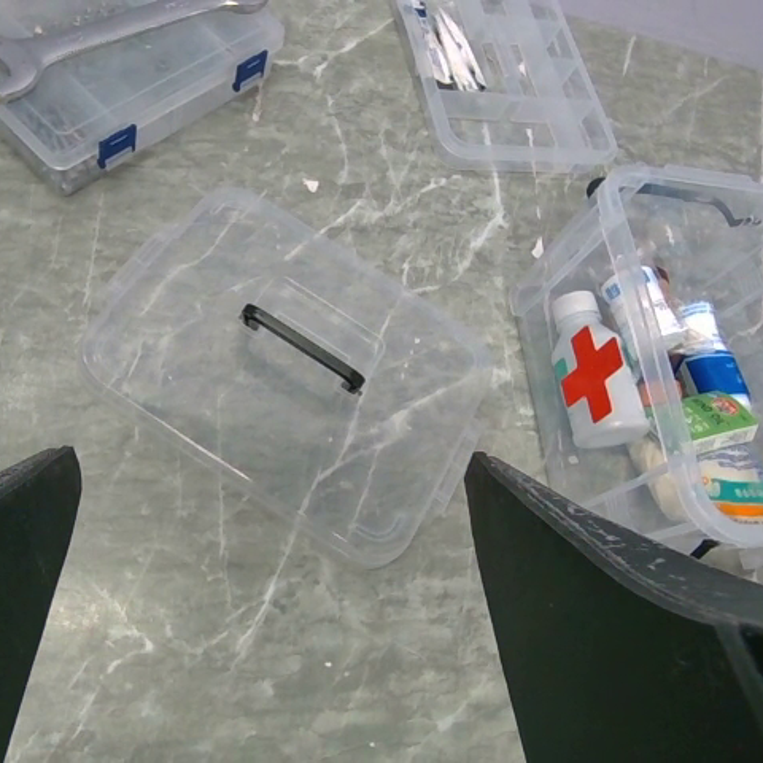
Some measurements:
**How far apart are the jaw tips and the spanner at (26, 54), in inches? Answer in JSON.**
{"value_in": 14.7}

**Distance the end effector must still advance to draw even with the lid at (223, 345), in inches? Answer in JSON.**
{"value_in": 8.0}

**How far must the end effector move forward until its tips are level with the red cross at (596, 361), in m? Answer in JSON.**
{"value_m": 0.195}

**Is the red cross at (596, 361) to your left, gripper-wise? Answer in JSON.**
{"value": false}

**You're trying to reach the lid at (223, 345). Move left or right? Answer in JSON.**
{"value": "left"}

